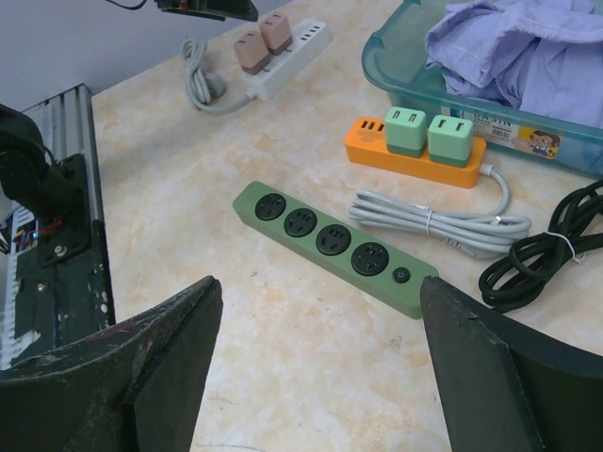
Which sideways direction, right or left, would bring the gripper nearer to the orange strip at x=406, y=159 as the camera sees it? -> right
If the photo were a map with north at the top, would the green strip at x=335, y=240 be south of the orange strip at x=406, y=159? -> yes
